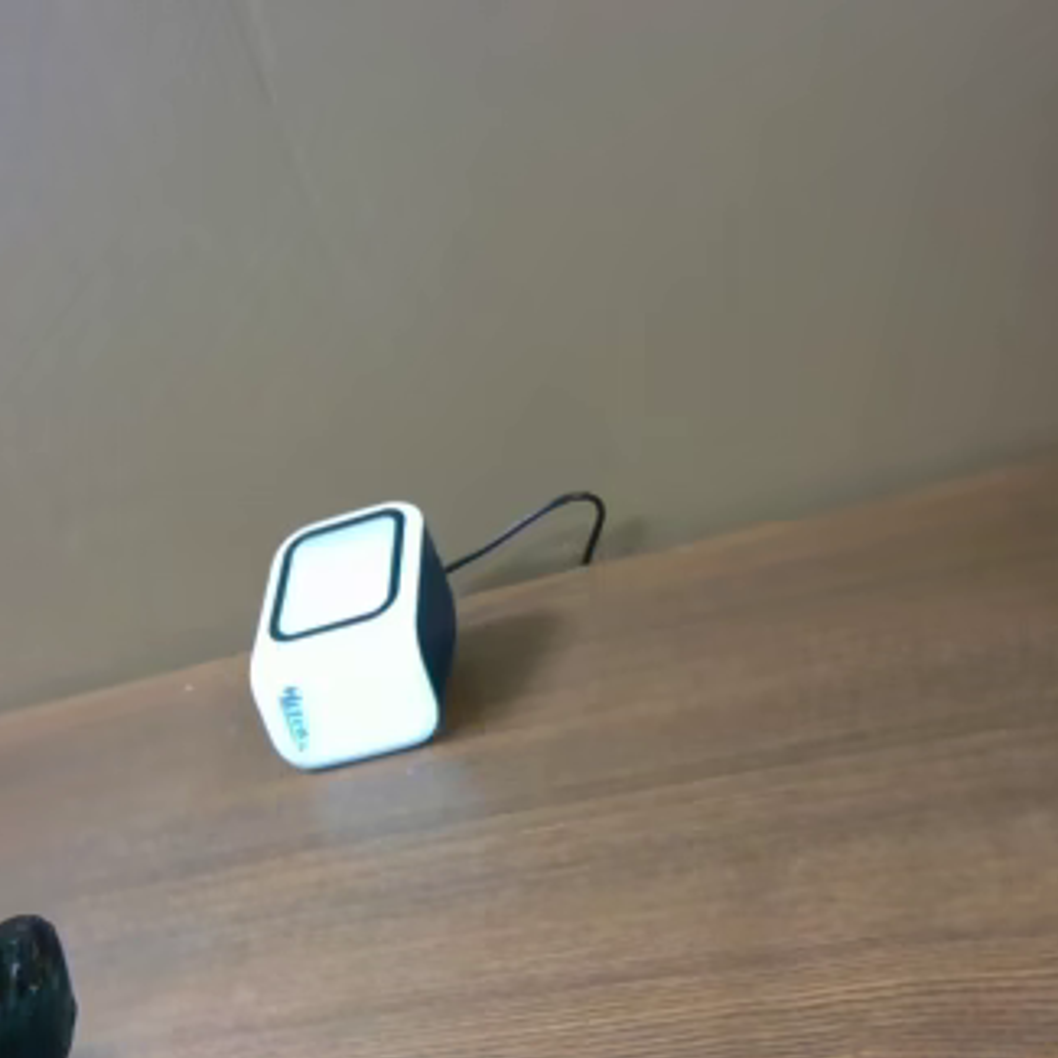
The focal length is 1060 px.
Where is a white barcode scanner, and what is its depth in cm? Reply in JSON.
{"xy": [362, 623], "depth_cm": 51.0}
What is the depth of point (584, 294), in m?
0.59
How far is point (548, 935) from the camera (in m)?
0.37
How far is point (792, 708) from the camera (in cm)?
44.8
